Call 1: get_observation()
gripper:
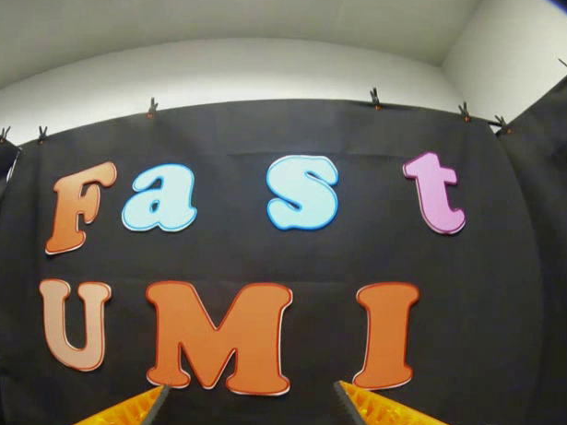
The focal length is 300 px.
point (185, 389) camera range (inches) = 21.8
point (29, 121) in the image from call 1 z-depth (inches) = 51.6
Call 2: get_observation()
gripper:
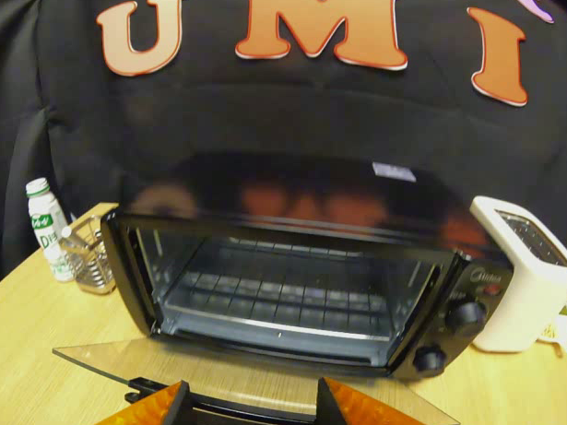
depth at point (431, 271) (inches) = 8.1
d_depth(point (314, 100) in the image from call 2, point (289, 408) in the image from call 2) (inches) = 15.1
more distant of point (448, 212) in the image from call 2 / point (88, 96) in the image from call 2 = point (88, 96) in the image from call 2
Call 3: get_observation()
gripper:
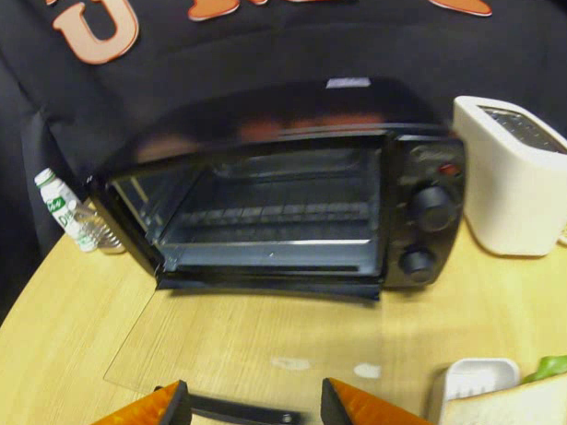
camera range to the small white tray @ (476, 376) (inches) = 7.1
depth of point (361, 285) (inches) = 10.9
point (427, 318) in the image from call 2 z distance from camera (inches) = 8.2
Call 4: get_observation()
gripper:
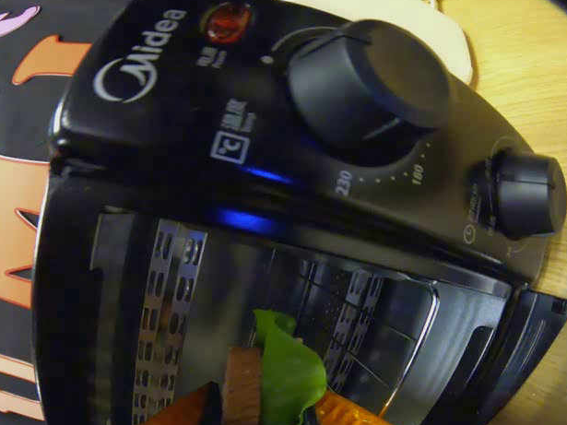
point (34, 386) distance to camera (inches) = 15.4
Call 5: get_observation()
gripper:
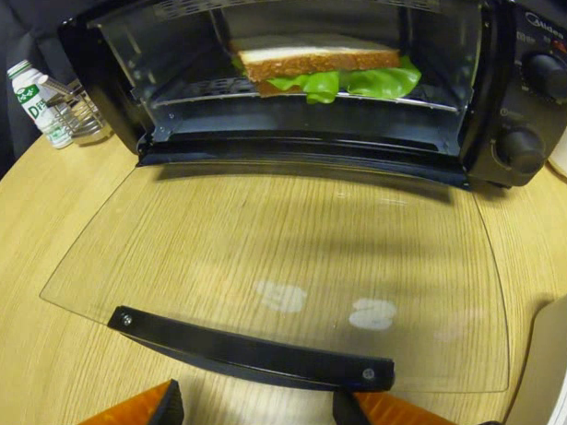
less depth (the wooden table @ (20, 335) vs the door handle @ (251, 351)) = door handle
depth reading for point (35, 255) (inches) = 8.6
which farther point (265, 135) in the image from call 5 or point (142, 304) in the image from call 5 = point (265, 135) in the image from call 5
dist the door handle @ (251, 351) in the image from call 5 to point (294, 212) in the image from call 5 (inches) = 4.6
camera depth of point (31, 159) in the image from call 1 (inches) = 35.5
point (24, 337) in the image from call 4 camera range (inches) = 15.5
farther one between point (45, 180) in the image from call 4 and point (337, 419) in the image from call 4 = point (45, 180) in the image from call 4
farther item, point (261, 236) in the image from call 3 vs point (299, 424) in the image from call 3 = point (261, 236) in the image from call 3
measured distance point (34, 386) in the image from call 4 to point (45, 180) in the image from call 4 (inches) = 21.0
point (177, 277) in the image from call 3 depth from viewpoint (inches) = 12.9
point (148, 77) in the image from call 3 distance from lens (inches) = 25.4
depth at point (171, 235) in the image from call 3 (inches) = 13.7
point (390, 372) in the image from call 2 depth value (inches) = 9.3
